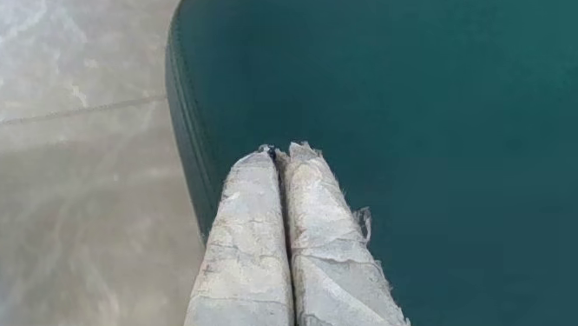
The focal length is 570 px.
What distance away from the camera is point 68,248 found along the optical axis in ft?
2.922

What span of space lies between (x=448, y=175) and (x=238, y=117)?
0.341 ft

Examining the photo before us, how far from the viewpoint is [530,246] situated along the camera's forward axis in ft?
0.816

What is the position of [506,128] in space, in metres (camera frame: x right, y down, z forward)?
(0.103, -0.016, 0.287)

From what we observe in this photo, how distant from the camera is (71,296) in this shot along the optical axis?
33.06 inches

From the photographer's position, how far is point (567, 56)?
317 millimetres

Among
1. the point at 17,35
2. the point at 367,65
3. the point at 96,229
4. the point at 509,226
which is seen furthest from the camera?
the point at 17,35

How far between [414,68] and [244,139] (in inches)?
3.92

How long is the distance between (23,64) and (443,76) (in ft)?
3.475

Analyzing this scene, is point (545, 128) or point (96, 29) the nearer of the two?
point (545, 128)

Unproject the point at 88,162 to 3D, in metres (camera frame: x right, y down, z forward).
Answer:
(-0.368, -0.002, 1.006)

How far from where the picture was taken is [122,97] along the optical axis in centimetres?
111.5

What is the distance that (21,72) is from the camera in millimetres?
1126

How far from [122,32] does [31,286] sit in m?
0.621

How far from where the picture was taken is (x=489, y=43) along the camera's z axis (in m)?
0.322

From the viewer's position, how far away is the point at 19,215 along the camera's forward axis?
3.015 ft

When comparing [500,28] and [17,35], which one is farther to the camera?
[17,35]

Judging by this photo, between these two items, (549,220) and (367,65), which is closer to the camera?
(549,220)

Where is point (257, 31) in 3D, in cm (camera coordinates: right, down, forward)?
(-1.9, -7.4, 32.9)

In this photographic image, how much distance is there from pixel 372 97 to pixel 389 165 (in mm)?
43

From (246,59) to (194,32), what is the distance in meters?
0.040

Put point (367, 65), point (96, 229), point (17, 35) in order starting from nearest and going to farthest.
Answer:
1. point (367, 65)
2. point (96, 229)
3. point (17, 35)

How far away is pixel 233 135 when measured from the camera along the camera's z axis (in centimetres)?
28.0
